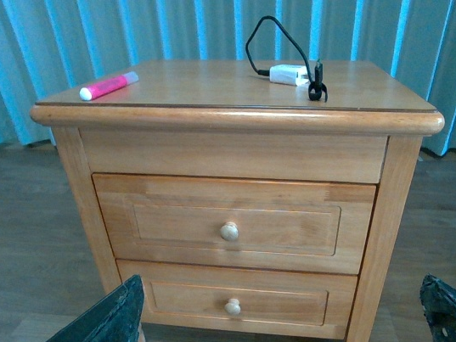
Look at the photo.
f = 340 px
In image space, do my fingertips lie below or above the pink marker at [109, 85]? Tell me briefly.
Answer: The fingertips appear below the pink marker at [109, 85] in the picture.
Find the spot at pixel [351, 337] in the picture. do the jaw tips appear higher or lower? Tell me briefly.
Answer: The jaw tips are higher in the picture.
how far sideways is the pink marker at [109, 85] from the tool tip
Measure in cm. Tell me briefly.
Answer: 19.5 centimetres to the left, roughly.
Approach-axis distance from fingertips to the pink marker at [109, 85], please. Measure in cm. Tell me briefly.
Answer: Close to 39.2 centimetres.
